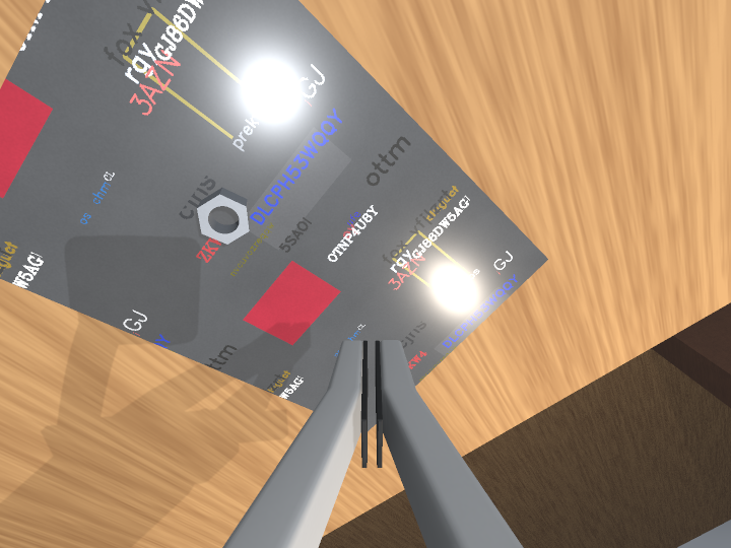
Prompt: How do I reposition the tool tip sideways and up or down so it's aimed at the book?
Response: Left by 3.6 centimeters / up by 5.4 centimeters

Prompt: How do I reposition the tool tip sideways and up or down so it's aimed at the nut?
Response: Left by 5.5 centimeters / up by 2.3 centimeters

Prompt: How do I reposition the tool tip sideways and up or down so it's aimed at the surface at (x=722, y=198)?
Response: Right by 19.2 centimeters / up by 1.7 centimeters

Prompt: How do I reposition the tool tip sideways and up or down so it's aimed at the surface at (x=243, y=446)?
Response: Left by 7.3 centimeters / down by 11.5 centimeters

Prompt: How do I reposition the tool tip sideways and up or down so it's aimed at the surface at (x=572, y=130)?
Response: Right by 8.9 centimeters / up by 5.3 centimeters

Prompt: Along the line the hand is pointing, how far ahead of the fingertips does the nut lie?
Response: 4.8 centimeters

